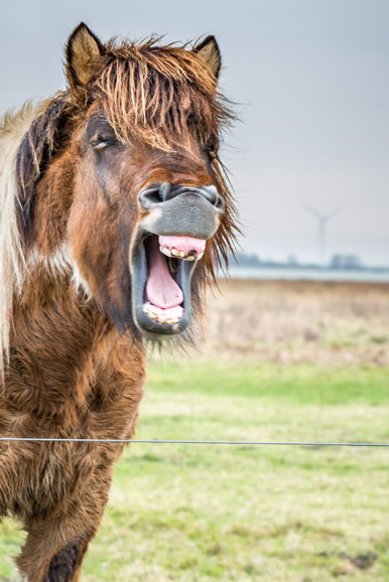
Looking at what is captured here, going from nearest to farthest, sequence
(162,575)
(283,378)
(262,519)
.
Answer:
(162,575)
(262,519)
(283,378)

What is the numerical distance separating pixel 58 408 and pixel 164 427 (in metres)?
16.3

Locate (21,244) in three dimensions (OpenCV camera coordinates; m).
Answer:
(-0.58, -0.16, 6.43)

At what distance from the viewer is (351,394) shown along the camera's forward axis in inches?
1141

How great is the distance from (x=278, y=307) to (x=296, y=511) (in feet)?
133

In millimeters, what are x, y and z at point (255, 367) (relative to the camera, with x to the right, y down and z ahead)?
(1091, 1362, 34328)

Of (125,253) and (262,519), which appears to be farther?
(262,519)

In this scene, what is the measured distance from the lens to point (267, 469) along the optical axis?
1986cm

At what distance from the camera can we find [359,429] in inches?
927

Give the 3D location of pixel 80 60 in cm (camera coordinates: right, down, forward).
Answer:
(-37, -74, 616)

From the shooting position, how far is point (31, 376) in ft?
20.5

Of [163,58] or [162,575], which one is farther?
[162,575]

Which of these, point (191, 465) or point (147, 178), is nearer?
point (147, 178)

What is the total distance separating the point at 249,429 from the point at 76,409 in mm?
16743

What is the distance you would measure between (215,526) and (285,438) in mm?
6535

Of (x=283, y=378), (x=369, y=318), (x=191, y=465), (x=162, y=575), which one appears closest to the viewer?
(x=162, y=575)

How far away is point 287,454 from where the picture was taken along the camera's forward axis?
21307 millimetres

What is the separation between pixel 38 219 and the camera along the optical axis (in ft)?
21.1

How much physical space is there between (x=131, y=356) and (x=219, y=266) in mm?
525

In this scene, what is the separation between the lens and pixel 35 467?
6.29 m

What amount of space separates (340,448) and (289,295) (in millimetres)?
53322

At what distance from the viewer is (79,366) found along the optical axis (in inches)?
250

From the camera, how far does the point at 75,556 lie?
22.1ft
